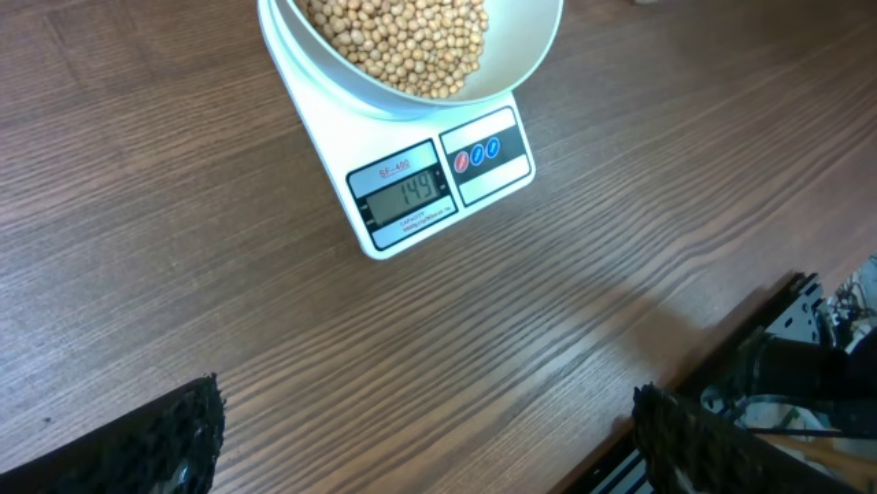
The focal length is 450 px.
Prompt: Figure out the distance from the fingertips to the display.
Response: Approximately 21.9 centimetres

Prompt: Is the scale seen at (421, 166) leftward or rightward of the gripper?
Response: Left

